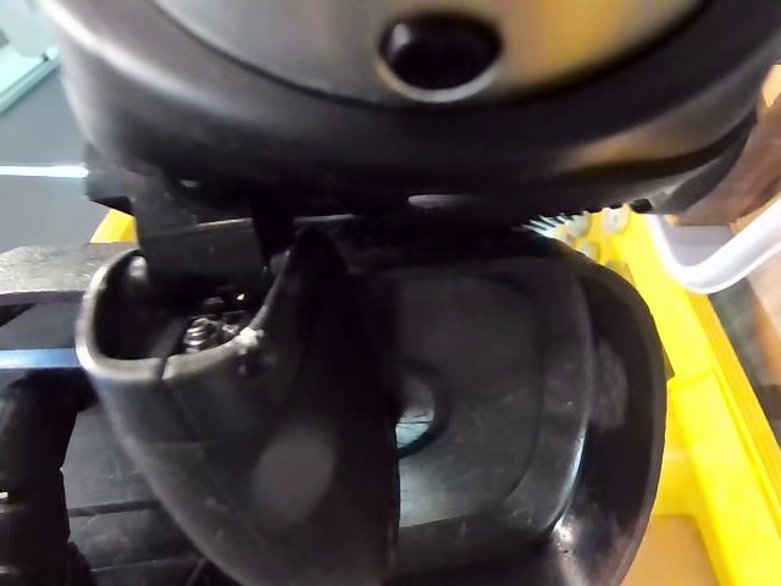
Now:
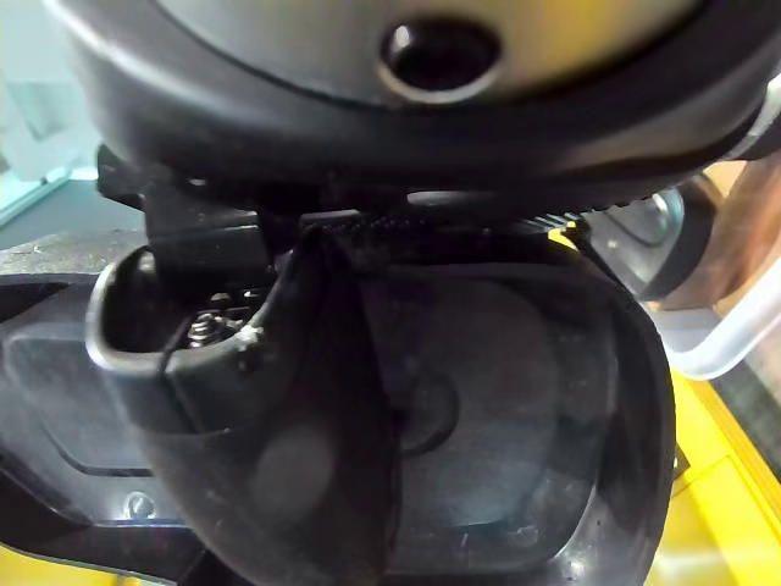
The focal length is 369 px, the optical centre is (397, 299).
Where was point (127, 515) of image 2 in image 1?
hidden
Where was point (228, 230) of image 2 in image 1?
moved
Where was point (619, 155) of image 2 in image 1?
on the gripper
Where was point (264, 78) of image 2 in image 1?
on the gripper
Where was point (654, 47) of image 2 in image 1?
on the gripper
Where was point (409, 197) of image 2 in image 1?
on the gripper
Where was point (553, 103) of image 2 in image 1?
on the gripper
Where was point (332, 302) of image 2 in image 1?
on the gripper
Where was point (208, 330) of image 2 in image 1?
on the gripper
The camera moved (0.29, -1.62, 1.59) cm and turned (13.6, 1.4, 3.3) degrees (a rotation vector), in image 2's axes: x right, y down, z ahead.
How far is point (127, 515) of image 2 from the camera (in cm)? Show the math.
In image 1: hidden, so can't triangulate
Estimated depth ≈ 17.8 cm
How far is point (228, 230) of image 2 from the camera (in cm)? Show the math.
In image 1: it moved, so can't triangulate
Estimated depth ≈ 6.6 cm
